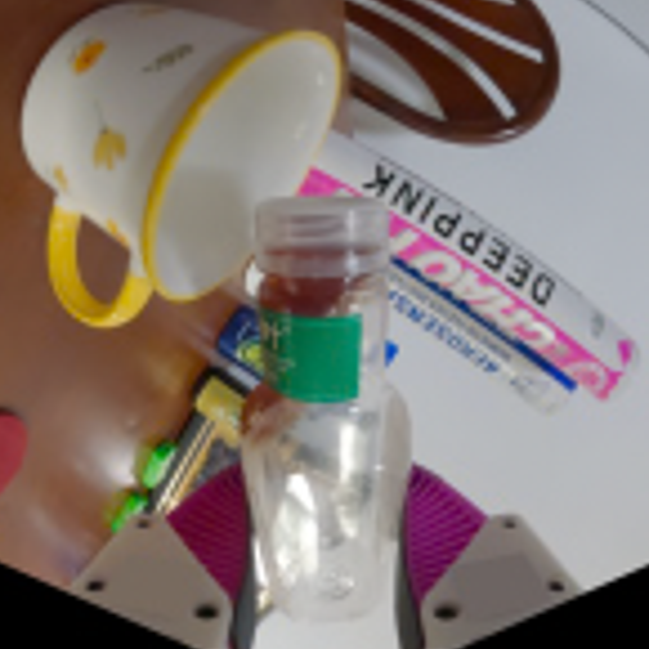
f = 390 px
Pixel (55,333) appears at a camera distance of 0.192 meters.
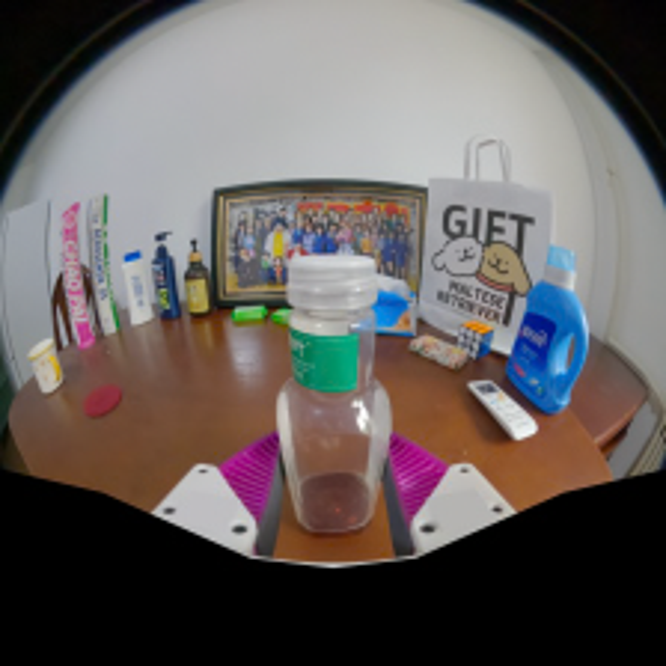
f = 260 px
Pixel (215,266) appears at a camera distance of 0.640 meters.
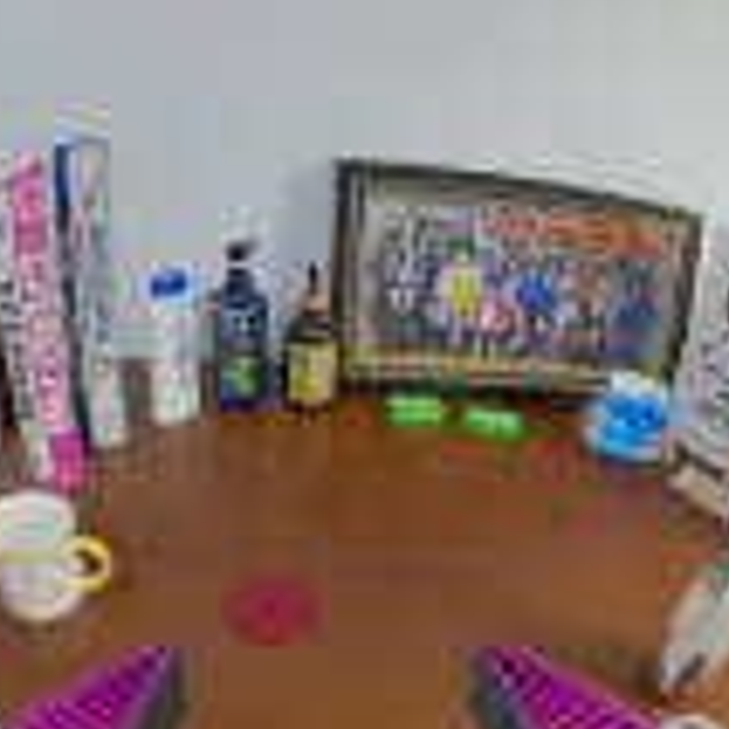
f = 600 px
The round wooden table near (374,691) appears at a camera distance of 0.441 meters.
